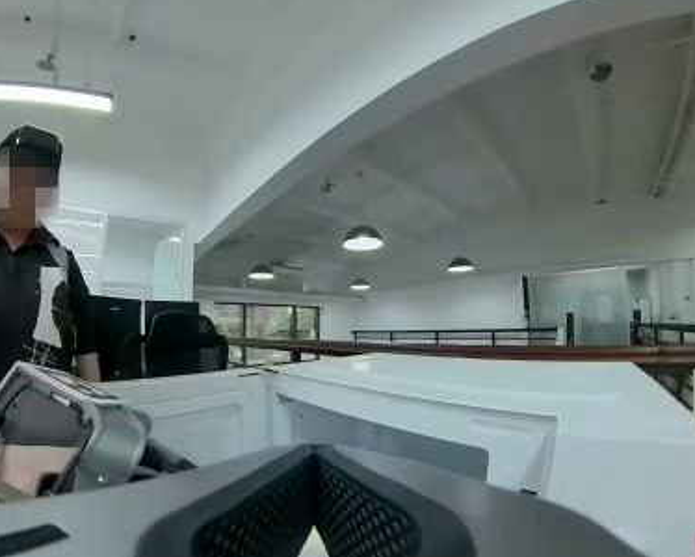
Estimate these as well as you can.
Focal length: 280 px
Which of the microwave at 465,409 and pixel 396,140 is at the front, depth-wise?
the microwave at 465,409

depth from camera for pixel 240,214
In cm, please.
~250.4 centimeters

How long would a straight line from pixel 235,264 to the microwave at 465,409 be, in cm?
~608.2 centimeters

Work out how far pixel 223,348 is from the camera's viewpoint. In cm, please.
~134.0 centimeters

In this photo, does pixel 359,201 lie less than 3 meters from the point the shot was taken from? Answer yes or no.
no

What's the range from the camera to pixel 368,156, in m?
~3.871 meters

